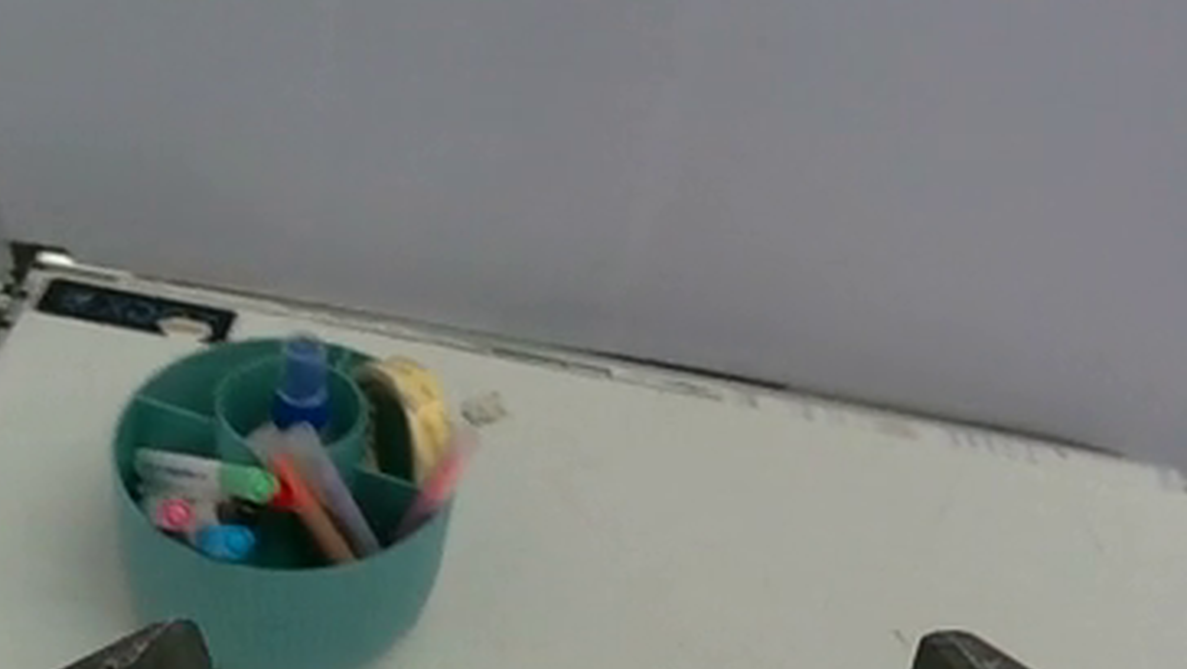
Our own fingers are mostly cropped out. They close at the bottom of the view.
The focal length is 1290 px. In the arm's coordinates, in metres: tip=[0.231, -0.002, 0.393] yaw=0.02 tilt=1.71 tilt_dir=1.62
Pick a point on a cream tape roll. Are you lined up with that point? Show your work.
Cream tape roll: at (405, 409)
Going straight down, the gripper lands: below the image
Error right in the image ≈ -0.028 m
Error up in the image ≈ 0.335 m
Image right, in the arm's axes = (cos(yaw), sin(yaw)) = (cos(0.02), sin(0.02)) = (1.000, 0.020)
Image up, in the arm's axes = (-sin(yaw), cos(yaw)) = (-0.020, 1.000)
Move = error right × image right + error up × image up = -0.028 × (1.000, 0.020) + 0.335 × (-0.020, 1.000) = (-0.035, 0.334) m
New position = tip + move = (0.231, -0.002) + (-0.035, 0.334) = (0.196, 0.332) m
Distance to move = √((-0.035)² + 0.334²) = 0.336 m
Lined up (within 0.02 m)? 0.336 ≥ 0.02, so no
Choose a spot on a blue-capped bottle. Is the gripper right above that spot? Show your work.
Blue-capped bottle: at (304, 386)
Going straight down, the gripper lands: below the image
Error right in the image ≈ -0.070 m
Error up in the image ≈ 0.323 m
Image right, in the arm's axes = (cos(yaw), sin(yaw)) = (cos(0.02), sin(0.02)) = (1.000, 0.020)
Image up, in the arm's axes = (-sin(yaw), cos(yaw)) = (-0.020, 1.000)
Move = error right × image right + error up × image up = -0.070 × (1.000, 0.020) + 0.323 × (-0.020, 1.000) = (-0.076, 0.322) m
New position = tip + move = (0.231, -0.002) + (-0.076, 0.322) = (0.155, 0.320) m
Distance to move = √((-0.076)² + 0.322²) = 0.331 m
Lined up (within 0.02 m)? 0.331 ≥ 0.02, so no
